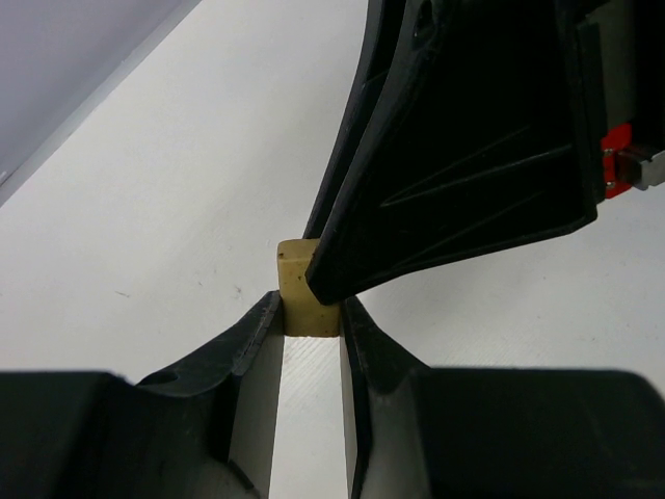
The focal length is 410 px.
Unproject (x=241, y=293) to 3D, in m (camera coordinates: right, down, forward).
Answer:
(-0.093, 0.040, 0.436)

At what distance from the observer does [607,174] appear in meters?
0.10

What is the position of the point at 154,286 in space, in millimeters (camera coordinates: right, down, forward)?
(-192, 34, 448)

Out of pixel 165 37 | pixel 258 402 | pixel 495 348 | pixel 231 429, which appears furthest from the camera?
pixel 165 37

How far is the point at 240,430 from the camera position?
75 millimetres

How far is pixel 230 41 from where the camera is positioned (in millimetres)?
474

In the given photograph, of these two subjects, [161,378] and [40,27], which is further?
[40,27]

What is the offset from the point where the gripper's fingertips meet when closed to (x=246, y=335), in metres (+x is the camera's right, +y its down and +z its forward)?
(-0.015, 0.003, -0.049)

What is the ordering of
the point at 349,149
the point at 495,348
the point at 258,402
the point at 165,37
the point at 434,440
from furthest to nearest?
the point at 165,37, the point at 495,348, the point at 349,149, the point at 258,402, the point at 434,440

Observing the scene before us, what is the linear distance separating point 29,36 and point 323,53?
30.1 cm

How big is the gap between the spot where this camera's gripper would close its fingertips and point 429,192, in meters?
0.06

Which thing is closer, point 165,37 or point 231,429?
point 231,429

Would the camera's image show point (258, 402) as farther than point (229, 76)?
No

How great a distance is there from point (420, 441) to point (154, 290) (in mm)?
458

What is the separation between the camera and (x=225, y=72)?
469 millimetres

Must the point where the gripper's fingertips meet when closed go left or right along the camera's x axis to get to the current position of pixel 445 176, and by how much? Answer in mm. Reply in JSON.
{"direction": "right", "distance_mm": 36}

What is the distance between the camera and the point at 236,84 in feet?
1.53

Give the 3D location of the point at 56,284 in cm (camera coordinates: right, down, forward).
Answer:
(-31.2, 3.2, 46.1)

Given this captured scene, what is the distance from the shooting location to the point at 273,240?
439 mm

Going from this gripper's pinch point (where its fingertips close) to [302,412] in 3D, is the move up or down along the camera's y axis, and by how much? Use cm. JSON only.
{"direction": "down", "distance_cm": 14.3}

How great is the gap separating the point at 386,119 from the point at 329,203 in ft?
0.13

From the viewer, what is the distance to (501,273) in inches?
16.09

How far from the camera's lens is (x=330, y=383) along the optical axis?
16.31 inches

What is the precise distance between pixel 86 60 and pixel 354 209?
0.51 metres

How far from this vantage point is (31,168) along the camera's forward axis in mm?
488

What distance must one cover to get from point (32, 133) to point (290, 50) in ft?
1.07

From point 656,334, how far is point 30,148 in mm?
718
